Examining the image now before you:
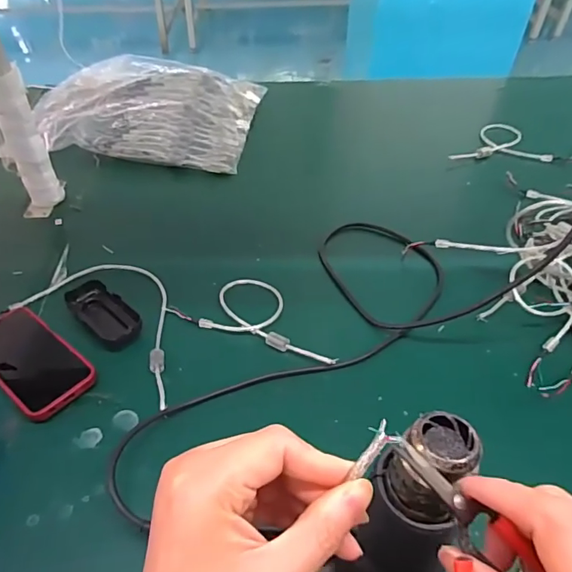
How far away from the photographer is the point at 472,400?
494 millimetres

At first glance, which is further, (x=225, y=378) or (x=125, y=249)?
(x=125, y=249)

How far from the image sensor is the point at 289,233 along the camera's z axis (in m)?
0.70

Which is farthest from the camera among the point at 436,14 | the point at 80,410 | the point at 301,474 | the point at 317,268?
the point at 436,14

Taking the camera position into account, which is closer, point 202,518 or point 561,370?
point 202,518

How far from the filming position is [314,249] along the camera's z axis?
2.213 feet

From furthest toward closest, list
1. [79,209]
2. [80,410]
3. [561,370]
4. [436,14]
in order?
[436,14]
[79,209]
[561,370]
[80,410]

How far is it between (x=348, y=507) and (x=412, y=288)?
0.48 metres

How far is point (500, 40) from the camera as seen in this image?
5.383 feet

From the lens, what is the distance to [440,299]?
617 millimetres

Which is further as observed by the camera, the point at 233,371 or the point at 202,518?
the point at 233,371

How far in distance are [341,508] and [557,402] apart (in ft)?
1.28

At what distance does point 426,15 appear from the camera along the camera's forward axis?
1.63m

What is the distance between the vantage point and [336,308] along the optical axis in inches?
23.65

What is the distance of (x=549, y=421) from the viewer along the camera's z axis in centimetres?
47.3

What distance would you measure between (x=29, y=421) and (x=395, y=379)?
39.2 cm

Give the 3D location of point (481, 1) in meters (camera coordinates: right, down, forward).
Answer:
(0.601, -0.878, 1.613)

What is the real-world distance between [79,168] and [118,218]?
16.6 cm

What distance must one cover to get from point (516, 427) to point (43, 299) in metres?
0.56

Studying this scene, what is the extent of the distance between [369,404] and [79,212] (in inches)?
20.76

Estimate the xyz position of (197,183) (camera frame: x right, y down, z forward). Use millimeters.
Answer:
(-149, -167, 794)

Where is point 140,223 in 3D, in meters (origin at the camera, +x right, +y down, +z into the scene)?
(-0.223, -0.093, 0.719)

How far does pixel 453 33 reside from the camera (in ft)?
5.41
